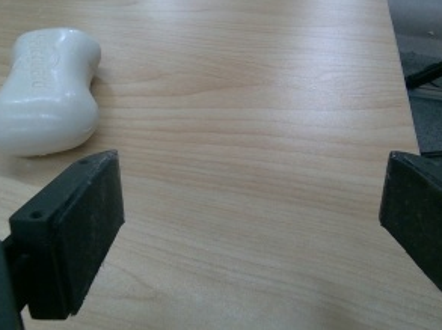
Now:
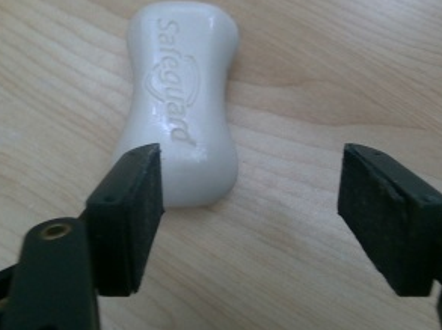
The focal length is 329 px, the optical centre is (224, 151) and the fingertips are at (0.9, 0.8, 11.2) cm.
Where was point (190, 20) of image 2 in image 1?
[54, 32]
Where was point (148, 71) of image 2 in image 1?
[19, 59]
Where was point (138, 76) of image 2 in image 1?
[11, 66]
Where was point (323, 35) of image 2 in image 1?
[174, 52]
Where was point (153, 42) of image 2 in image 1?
[25, 46]
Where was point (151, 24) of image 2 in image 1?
[25, 39]
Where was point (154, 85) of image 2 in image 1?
[22, 64]
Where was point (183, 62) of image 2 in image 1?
[47, 51]
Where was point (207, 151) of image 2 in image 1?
[64, 92]
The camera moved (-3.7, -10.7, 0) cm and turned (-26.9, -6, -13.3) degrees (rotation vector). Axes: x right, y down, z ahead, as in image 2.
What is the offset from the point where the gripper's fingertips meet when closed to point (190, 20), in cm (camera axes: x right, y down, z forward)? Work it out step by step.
Same point in image 1: (54, 32)
Lens distortion: small
Corrected for the turn = (54, 32) rotated by (26.9, 6, 13.3) degrees = (102, -236)
Disparity in y = -236 − 20 = -256 px
Pixels from centre = -236 − 151 = -387 px
Depth = (focal length × move down − pixels from centre × move ahead) ÷ disparity = (329 × (-10.7) − (-387) × 0) ÷ (-256) = (-3520.3 − 0) ÷ (-256) = -3520.3 ÷ (-256) = 13.8 cm
Right of the camera = (x − centre x) × depth ÷ focal length = (190 − 224) × 13.8 ÷ 329 = -1.4 cm
Down from the camera = (y − centre y) × depth ÷ focal length = (20 − 151) × 13.8 ÷ 329 = -5.5 cm
Offset = (right, down, depth) − fingertips = (-1.4, -5.5, 13.8) − (0.9, 0.8, 11.2) = (-2.3, -6.3, 2.6) cm
Is that point where the fingertips would close? no
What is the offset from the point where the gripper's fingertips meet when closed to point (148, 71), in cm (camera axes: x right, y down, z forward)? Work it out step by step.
Same point in image 1: (19, 59)
Lens distortion: small
Corrected for the turn = (19, 59) rotated by (26.9, 6, 13.3) degrees = (59, -196)
Disparity in y = -196 − 71 = -267 px
Pixels from centre = -196 − 151 = -347 px
Depth = (focal length × move down − pixels from centre × move ahead) ÷ disparity = (329 × (-10.7) − (-347) × 0) ÷ (-267) = (-3520.3 − 0) ÷ (-267) = -3520.3 ÷ (-267) = 13.2 cm
Right of the camera = (x − centre x) × depth ÷ focal length = (148 − 224) × 13.2 ÷ 329 = -3.0 cm
Down from the camera = (y − centre y) × depth ÷ focal length = (71 − 151) × 13.2 ÷ 329 = -3.2 cm
Offset = (right, down, depth) − fingertips = (-3.0, -3.2, 13.2) − (0.9, 0.8, 11.2) = (-3.9, -4.0, 2.0) cm
Is that point where the fingertips would close? no
